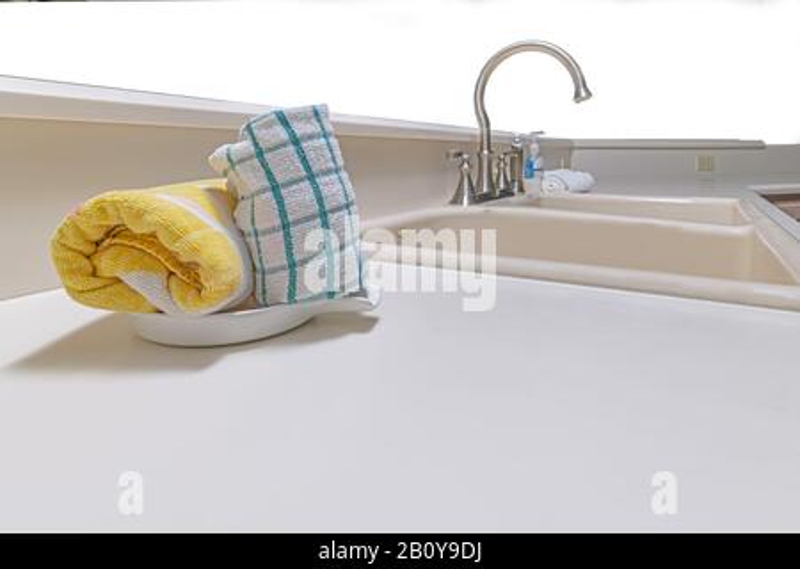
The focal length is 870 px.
**Whats the length of the soap dispenser seen at [532, 166]**
roughly 6.5 in

**Out of the white towel seen at [294, 207] and the sink basin seen at [644, 207], which is closer in?**
the white towel

**Tell me the width of the white towel seen at [294, 207] in the real world.**
roughly 4.3 in

